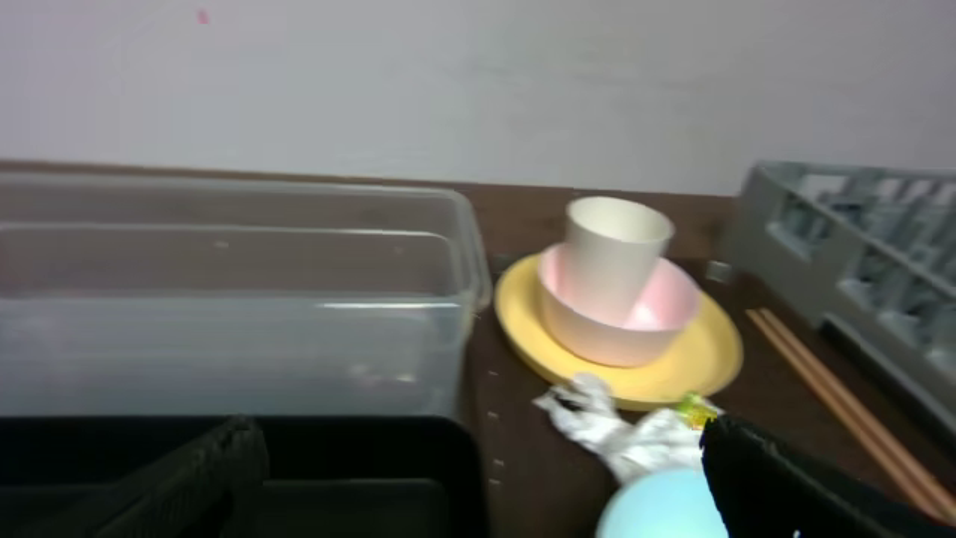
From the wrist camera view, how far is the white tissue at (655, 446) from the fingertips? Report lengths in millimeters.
197 mm
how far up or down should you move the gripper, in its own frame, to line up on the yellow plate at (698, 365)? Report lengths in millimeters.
down: 144 mm
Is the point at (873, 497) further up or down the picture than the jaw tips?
down
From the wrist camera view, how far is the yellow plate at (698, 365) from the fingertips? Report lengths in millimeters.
302 mm
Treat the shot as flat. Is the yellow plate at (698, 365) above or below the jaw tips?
above
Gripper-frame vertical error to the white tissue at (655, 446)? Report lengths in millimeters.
down: 125 mm
